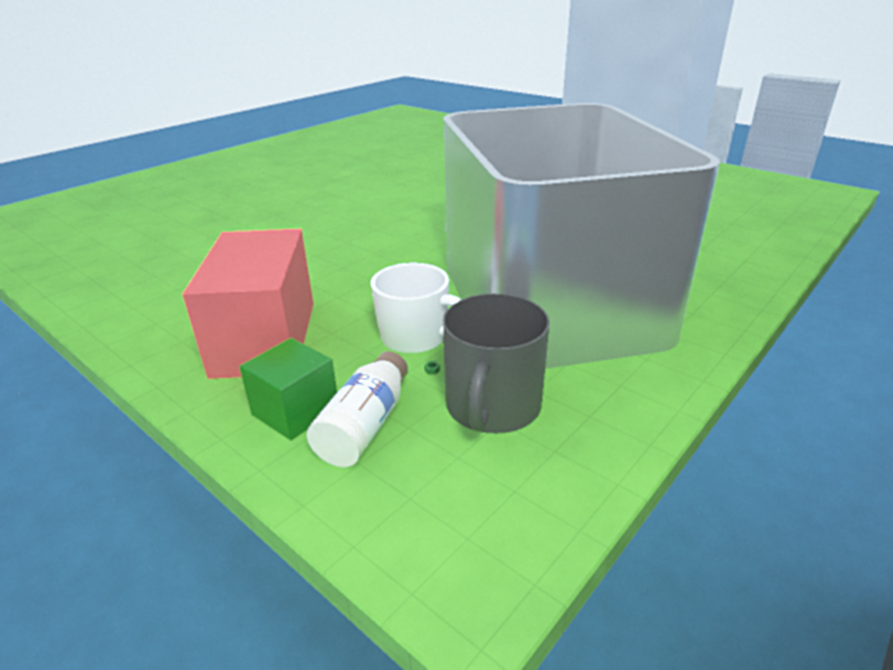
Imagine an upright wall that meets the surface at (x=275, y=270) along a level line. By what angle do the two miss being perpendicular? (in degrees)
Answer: About 0 deg.
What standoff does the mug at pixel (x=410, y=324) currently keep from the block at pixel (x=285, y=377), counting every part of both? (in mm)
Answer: About 89 mm.
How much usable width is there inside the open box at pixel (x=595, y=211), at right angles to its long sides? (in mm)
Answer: About 182 mm.
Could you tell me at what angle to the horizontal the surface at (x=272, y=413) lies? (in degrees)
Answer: About 90 deg.
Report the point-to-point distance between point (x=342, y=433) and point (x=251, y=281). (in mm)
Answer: About 174 mm.
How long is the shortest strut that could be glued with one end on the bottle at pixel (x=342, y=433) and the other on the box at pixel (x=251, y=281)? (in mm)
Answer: About 73 mm.
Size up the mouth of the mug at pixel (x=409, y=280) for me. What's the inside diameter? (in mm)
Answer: About 69 mm.
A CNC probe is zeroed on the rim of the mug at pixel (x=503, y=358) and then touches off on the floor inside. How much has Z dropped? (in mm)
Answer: About 81 mm.
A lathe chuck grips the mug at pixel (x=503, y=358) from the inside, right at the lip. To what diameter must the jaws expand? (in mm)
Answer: About 81 mm.
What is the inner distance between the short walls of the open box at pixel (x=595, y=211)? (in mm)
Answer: About 238 mm.
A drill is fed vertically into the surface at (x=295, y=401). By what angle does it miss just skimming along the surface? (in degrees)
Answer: About 0 deg.
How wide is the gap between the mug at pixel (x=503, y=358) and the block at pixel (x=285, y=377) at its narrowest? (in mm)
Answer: About 91 mm.
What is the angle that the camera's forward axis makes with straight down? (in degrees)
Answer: About 57 deg.
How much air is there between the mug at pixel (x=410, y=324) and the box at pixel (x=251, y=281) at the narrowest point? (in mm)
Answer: About 72 mm.
